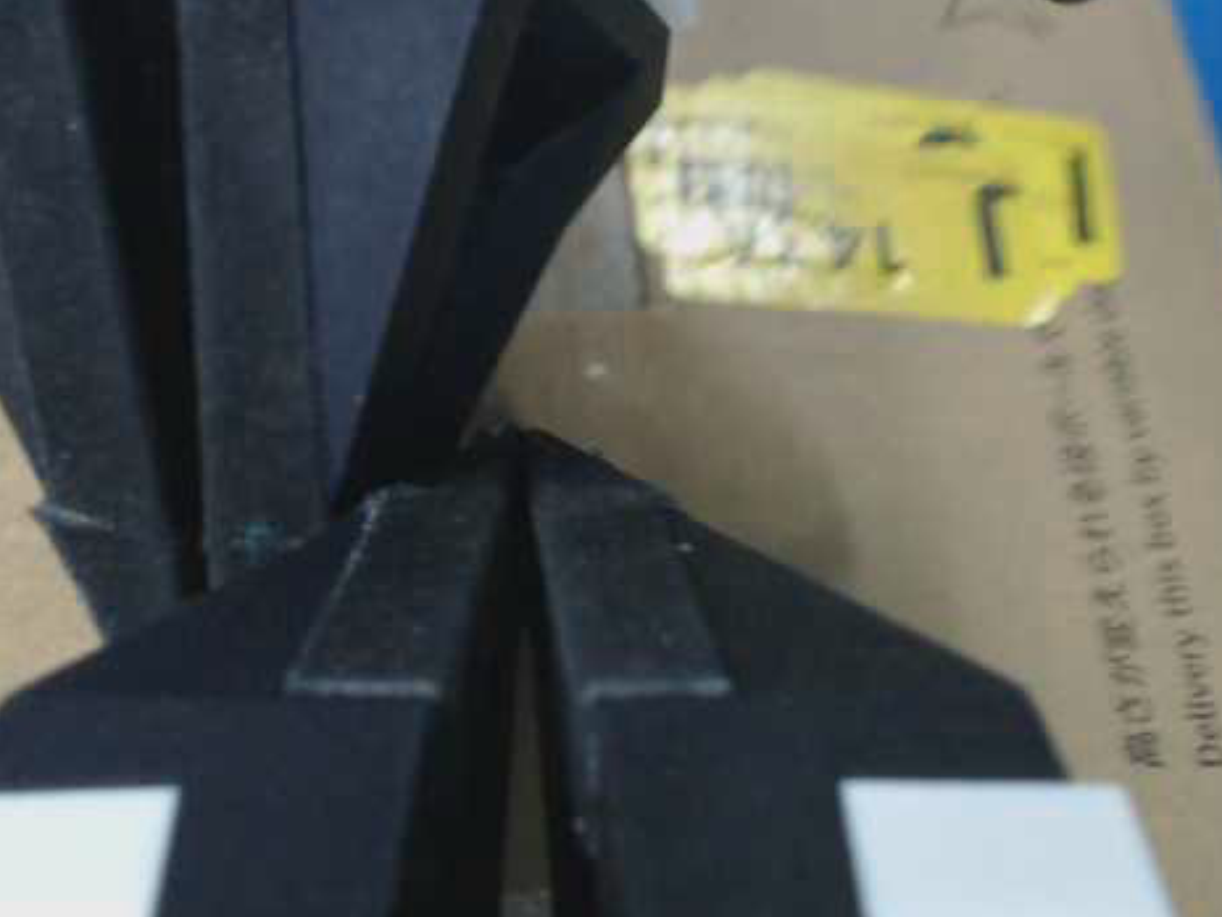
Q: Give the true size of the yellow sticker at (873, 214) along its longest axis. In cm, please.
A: around 6.0 cm
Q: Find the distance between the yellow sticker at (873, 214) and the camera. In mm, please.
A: Roughly 204 mm from the viewpoint.
